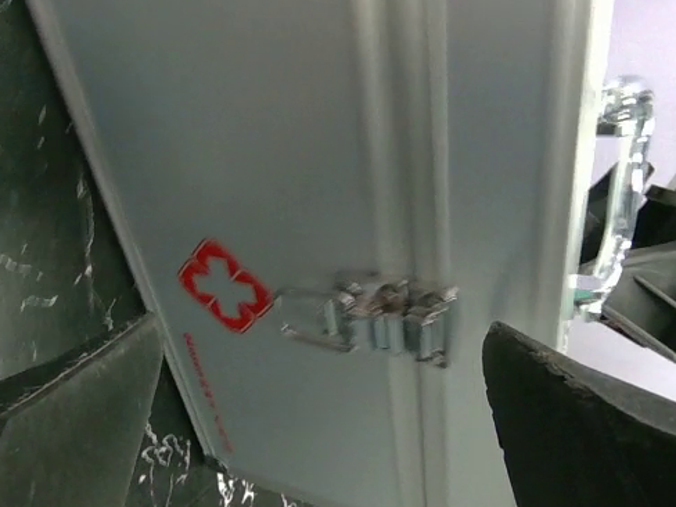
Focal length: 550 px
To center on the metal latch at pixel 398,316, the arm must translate right.
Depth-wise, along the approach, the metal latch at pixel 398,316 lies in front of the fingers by 0.5 inches.
